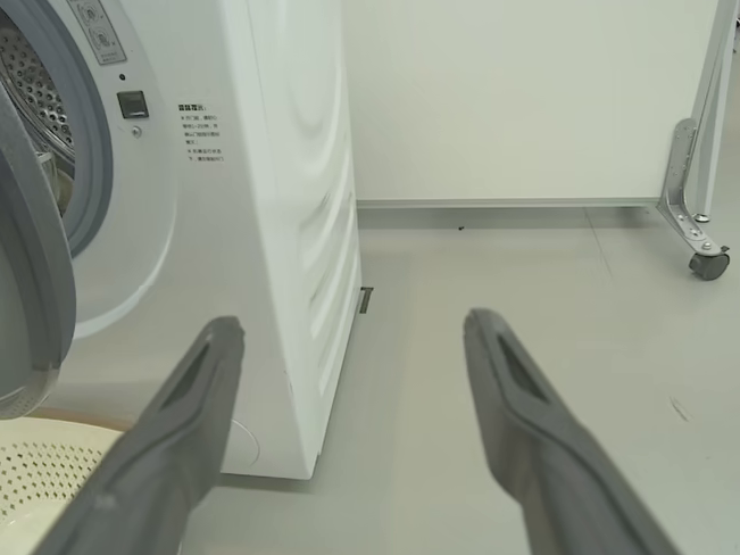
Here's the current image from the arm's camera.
Find which of pixel (365, 465) and pixel (517, 280) lies farther from the camera.
pixel (517, 280)
Estimate the camera's range to pixel (681, 54). No need to be exact.
approximately 0.96 meters
So how far away from us is pixel (396, 290) in this picture? No need to be exact.
approximately 1.02 meters
camera to pixel (43, 297) distance pls
No need to be exact.
approximately 0.34 meters
What's the z-distance of pixel (711, 292) from the camera? No need to be exact.
approximately 0.96 meters
Under 0.48 meters from the camera, pixel (681, 51)? (Y/N)
N
how far is it pixel (517, 280) to pixel (365, 465)
No need to be exact.
approximately 0.48 meters
Quick check: how far is pixel (681, 54) from pixel (396, 290)? No need to be exact.
approximately 0.64 meters
